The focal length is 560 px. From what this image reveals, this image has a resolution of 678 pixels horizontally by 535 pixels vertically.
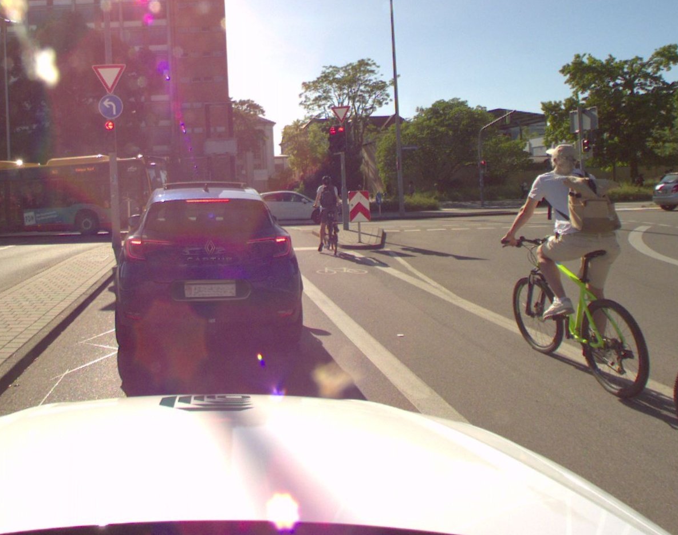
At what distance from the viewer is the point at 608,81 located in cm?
5231

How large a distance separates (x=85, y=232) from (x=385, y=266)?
538 inches

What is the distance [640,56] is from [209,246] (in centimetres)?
5698

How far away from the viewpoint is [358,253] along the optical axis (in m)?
12.8

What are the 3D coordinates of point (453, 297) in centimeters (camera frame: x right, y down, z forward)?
(141, 35, 813)

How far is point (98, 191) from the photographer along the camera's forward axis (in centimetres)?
2115

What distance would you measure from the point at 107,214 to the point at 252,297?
654 inches

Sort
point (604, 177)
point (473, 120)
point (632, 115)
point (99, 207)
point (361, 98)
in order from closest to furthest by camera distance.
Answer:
point (604, 177), point (99, 207), point (473, 120), point (632, 115), point (361, 98)

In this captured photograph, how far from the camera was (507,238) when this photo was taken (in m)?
5.43

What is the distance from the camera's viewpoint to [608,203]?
4.73m

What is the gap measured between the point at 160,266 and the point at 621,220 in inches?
141

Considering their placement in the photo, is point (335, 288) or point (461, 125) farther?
point (461, 125)

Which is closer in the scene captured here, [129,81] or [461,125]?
[461,125]

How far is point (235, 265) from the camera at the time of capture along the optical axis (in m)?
4.96

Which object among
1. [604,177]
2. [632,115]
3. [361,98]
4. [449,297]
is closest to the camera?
[604,177]

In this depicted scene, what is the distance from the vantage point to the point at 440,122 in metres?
45.7

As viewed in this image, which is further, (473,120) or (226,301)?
(473,120)

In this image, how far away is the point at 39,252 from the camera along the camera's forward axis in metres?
13.5

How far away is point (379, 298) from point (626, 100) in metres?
48.1

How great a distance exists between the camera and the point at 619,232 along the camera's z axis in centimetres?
484

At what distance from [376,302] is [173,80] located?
74.7 metres

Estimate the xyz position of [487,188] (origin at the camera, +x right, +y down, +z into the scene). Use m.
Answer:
(11.54, -6.63, 49.81)

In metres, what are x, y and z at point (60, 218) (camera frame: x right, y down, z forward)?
(-10.63, -1.67, 19.58)
